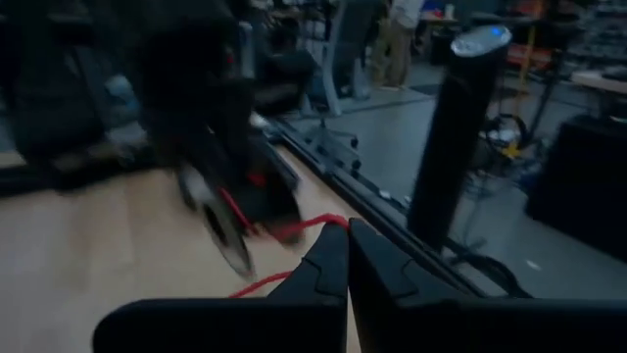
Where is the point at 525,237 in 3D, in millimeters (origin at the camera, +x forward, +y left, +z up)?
(1672, -1110, -319)

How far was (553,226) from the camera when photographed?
1.727 meters

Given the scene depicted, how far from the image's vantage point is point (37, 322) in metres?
0.301

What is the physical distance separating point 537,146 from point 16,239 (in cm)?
266.2

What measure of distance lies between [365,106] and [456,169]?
2687mm

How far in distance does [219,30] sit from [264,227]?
117 mm

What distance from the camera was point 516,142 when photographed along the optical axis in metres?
2.106

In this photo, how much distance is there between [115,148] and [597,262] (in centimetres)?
205.8

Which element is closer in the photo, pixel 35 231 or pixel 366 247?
pixel 366 247

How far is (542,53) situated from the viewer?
205.5 centimetres

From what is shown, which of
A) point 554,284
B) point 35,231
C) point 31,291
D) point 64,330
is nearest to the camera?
point 64,330

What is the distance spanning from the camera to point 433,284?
0.062 m

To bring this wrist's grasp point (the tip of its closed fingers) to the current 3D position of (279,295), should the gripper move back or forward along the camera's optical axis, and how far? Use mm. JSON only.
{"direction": "back", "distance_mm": 52}

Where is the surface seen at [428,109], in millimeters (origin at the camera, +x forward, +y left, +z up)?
(3512, -1241, 755)

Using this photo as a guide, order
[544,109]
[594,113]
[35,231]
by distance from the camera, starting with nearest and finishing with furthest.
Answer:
1. [35,231]
2. [594,113]
3. [544,109]

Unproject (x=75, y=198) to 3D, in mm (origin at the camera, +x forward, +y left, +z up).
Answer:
(472, 361, -31)

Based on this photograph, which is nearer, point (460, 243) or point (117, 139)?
point (117, 139)

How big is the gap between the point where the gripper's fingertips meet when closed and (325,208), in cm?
37.9

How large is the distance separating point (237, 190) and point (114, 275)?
0.900 ft

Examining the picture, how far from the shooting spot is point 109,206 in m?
0.460

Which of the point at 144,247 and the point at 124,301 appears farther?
the point at 144,247

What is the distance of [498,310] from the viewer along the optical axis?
0.114 ft

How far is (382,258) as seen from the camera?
7.5 centimetres

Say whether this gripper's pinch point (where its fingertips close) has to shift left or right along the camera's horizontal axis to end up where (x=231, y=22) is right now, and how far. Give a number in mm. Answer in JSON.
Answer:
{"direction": "left", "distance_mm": 60}

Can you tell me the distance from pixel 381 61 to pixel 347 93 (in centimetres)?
217.3

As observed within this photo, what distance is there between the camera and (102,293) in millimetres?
332

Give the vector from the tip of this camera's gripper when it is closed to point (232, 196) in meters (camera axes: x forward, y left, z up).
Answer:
(0.065, 0.056, 0.008)
